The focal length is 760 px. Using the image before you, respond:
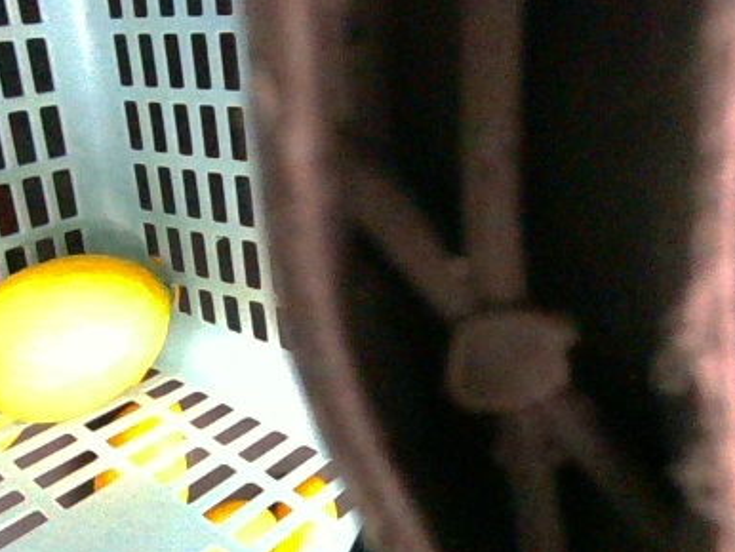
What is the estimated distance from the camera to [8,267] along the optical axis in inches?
12.32

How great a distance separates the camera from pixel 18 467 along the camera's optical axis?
0.287 metres

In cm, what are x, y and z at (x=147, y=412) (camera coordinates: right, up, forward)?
(-9.0, -5.6, 31.2)

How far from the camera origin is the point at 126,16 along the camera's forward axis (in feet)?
0.962

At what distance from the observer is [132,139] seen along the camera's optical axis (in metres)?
0.317

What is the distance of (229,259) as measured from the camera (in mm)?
306

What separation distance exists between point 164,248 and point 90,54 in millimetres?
85

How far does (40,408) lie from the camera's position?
29.8 cm

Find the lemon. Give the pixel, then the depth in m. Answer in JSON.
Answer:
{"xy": [61, 337], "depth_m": 0.294}

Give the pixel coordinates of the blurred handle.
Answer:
(507, 295)

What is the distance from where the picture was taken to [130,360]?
12.26 inches

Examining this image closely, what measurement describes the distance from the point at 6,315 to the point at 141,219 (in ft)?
0.226

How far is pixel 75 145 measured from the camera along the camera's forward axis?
0.320 meters

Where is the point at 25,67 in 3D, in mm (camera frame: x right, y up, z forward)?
(-133, 81, 299)

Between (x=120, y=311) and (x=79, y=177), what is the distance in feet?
0.208

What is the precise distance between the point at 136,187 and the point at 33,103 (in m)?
0.051
